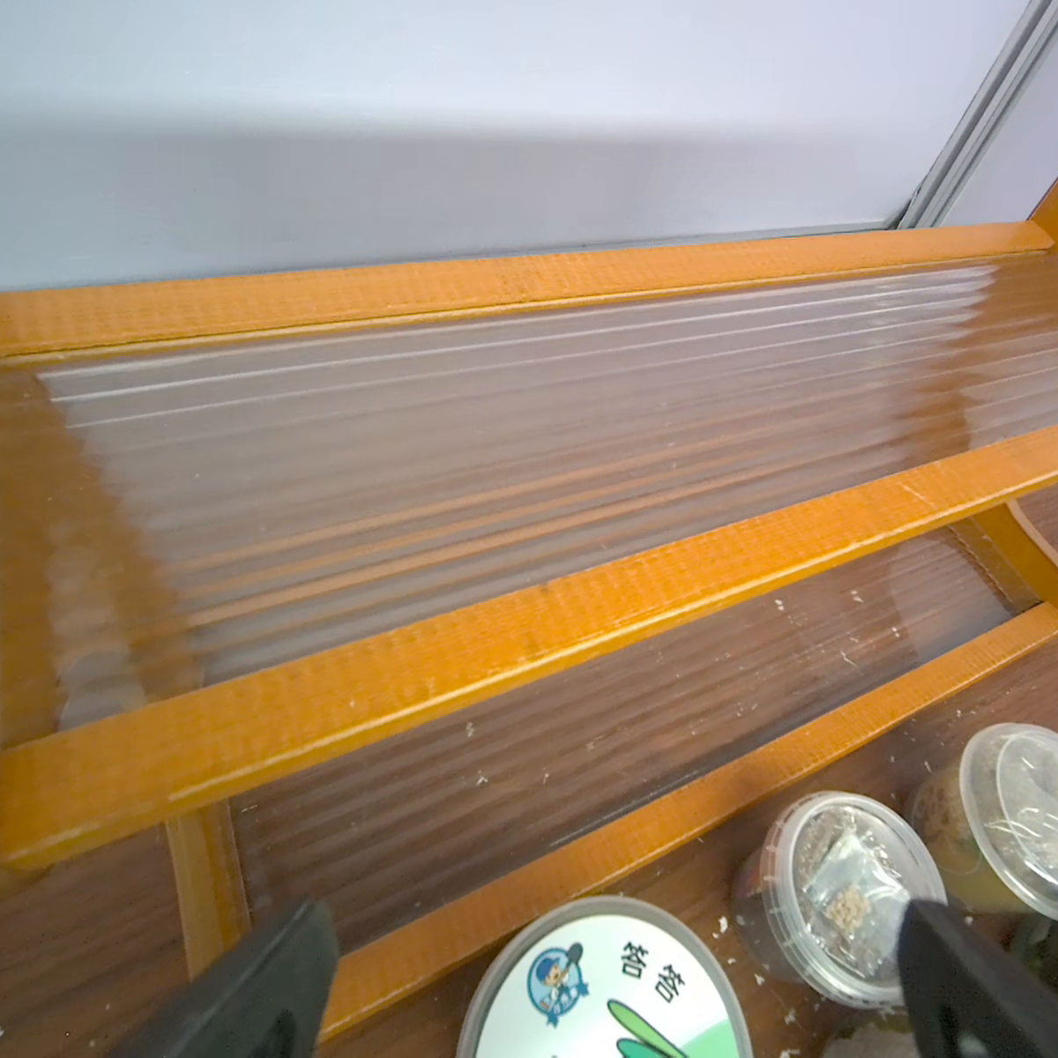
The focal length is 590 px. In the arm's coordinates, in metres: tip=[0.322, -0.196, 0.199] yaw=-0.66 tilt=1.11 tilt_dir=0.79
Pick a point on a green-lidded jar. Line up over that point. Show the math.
Green-lidded jar: pixel (612, 998)
Where the gripper would land: (533, 951)
Gap right in the image: about 0.023 m
Gap up in the image: about -0.010 m
Image right, in the arm's axes = (cos(yaw), sin(yaw)) = (cos(-0.66), sin(-0.66)) = (0.790, -0.613)
Image up, in the arm's axes = (-sin(yaw), cos(yaw)) = (0.613, 0.790)
Move = gap right * image right + gap up * image up = 0.023 * (0.790, -0.613) + (-0.010) * (0.613, 0.790) = (0.012, -0.022) m
Goal = tip + move = (0.322, -0.196) + (0.012, -0.022) = (0.334, -0.218) m
Length of the move = sqrt(0.012^2 + (-0.022)^2) = 0.025 m
Lined up before the move (within 0.02 m)? 0.025 >= 0.02, so no
